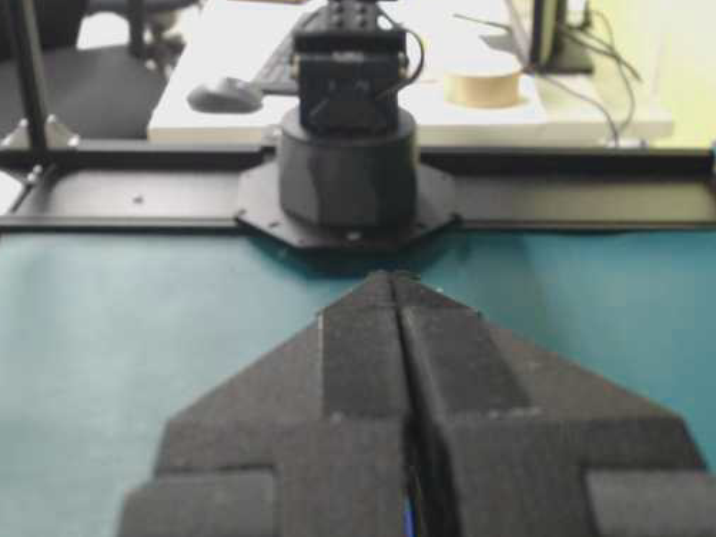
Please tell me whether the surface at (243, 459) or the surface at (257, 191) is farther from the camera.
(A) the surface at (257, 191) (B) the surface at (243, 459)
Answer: A
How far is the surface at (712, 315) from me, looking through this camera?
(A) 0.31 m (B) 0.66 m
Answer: B
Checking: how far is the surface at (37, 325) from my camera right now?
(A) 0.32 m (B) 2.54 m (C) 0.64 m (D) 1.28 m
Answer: C
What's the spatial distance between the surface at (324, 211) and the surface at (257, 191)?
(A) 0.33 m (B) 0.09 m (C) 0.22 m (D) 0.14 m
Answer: B
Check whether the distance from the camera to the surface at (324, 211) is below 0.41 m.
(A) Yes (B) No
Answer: B
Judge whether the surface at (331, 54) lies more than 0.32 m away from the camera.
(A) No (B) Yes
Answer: B
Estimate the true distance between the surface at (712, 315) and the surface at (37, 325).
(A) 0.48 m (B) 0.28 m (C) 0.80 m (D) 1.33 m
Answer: A
